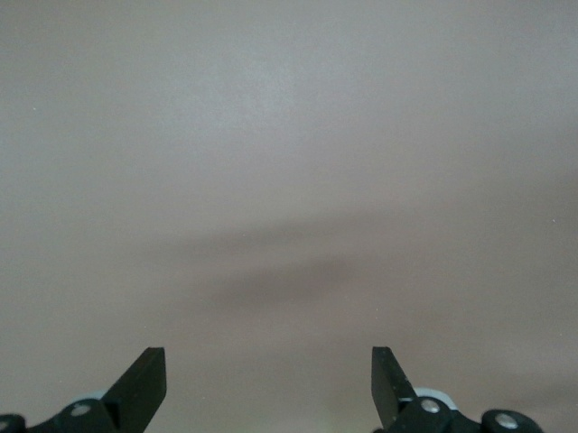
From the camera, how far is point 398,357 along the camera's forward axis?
24.67 inches

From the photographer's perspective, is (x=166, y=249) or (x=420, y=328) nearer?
(x=166, y=249)

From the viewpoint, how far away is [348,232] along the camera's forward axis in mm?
573

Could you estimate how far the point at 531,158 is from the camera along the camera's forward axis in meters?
0.570

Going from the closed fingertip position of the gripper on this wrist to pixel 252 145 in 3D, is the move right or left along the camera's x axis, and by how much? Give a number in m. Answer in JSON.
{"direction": "left", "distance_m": 0.050}

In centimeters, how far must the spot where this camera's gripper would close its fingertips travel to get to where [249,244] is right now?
40.6

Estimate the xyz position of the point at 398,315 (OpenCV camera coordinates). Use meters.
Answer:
(0.187, 0.166, 0.610)

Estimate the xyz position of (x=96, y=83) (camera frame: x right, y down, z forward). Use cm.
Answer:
(-28.2, -19.8, 50.0)

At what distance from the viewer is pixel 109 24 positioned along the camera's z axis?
0.487 m

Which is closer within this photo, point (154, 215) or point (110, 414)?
point (110, 414)

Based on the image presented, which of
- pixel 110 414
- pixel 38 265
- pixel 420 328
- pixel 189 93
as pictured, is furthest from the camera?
pixel 420 328

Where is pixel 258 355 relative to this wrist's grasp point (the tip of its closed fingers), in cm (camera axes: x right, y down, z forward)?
(-4.7, 17.3, 44.2)

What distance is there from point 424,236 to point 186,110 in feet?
1.409

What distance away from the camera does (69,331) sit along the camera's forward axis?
57.2 centimetres

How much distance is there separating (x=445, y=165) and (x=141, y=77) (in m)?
0.485

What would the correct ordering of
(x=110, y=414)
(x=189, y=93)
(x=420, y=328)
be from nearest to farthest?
(x=110, y=414), (x=189, y=93), (x=420, y=328)

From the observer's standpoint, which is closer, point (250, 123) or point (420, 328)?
point (250, 123)

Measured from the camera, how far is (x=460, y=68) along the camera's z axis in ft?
1.749

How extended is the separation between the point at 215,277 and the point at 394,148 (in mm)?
354

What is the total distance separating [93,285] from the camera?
0.560 metres

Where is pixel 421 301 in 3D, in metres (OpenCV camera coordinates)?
(0.226, 0.142, 0.608)

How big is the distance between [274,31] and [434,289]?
0.490 meters

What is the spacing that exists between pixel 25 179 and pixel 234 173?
311 mm

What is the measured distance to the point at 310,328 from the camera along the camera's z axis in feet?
1.979

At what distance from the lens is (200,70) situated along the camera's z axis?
1.666 ft

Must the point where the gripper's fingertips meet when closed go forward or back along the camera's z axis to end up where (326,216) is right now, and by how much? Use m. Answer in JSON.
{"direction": "forward", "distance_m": 0.401}

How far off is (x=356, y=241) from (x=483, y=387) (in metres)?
0.385
